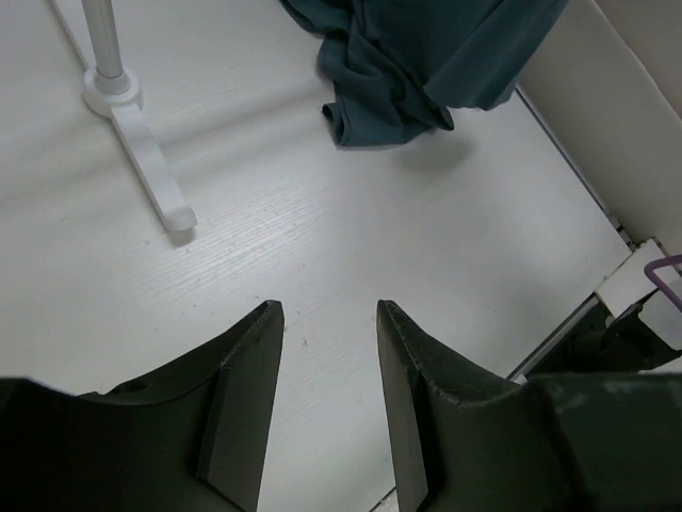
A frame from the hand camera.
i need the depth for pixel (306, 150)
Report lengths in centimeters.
The depth is 55 centimeters.
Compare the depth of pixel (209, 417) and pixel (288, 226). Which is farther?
Pixel (288, 226).
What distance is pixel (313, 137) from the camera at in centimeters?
56 centimeters from the camera.
